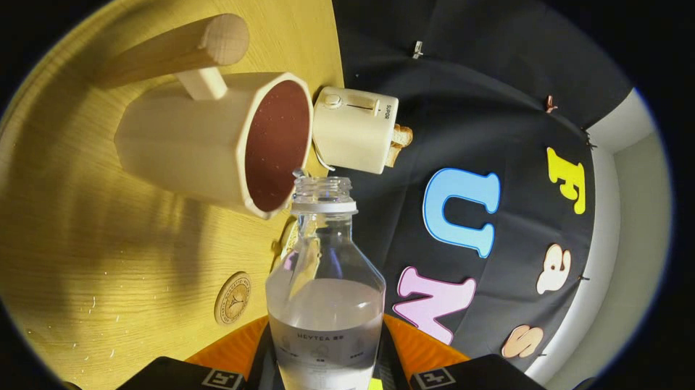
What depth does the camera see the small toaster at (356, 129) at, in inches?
I'd say 16.5 in.

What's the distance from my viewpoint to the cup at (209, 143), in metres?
Looks like 0.070 m.

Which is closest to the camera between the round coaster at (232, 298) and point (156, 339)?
Point (156, 339) is the nearer one.

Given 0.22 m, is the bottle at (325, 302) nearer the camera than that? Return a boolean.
True

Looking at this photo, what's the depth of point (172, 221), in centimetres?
16.1 cm from the camera.

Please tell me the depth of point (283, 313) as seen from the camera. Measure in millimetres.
Roughly 92 mm.

